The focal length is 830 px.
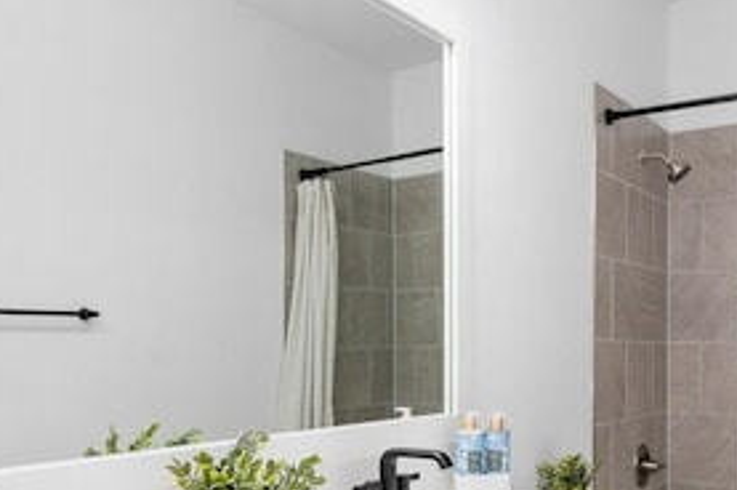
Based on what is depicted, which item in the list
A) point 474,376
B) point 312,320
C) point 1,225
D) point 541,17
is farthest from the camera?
point 541,17

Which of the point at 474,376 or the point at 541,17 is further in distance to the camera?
the point at 541,17

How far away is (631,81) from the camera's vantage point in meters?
3.07

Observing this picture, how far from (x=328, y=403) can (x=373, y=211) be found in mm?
450

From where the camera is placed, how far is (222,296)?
1.47m

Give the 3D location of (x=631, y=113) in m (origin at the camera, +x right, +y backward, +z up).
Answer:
(0.90, -2.86, 0.44)

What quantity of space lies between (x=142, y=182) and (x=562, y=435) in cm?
153

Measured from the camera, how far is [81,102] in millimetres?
1272

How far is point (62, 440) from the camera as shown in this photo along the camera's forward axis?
1169 millimetres

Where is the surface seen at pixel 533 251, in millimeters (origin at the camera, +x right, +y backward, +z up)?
(467, -2326, -26)

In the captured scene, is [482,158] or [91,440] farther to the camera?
[482,158]

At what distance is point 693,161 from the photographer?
131 inches

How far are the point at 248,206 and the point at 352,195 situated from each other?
0.32m

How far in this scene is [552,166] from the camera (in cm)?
245

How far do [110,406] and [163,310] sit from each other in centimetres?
19

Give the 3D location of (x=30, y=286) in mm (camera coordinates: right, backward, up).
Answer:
(-466, -1173, -62)

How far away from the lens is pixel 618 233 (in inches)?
113

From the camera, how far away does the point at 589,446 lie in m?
2.53

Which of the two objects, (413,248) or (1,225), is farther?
(413,248)

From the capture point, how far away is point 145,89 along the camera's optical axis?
4.51 feet

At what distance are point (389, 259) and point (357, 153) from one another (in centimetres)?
25

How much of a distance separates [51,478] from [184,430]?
257mm

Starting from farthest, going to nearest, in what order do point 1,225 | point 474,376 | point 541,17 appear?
point 541,17
point 474,376
point 1,225
